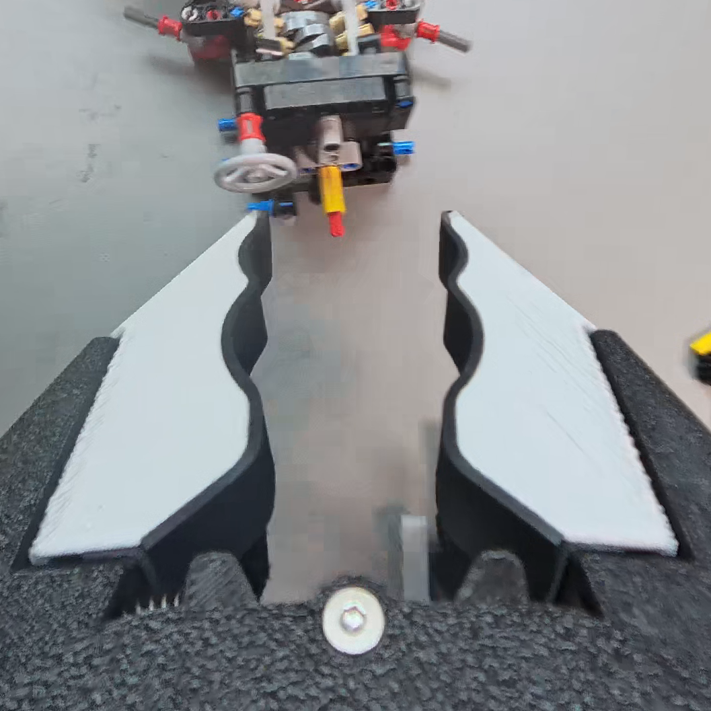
In this photo, of the point at (281, 537) and the point at (188, 508), the one closer to the camera is the point at (188, 508).
The distance from the camera to the point at (572, 19) exceeds that to the point at (3, 145) by 30 mm.
In camera coordinates, the point at (40, 356) has a depth of 182 mm.
Given the point at (209, 697) and the point at (366, 231), the farther one from the lens is the point at (366, 231).
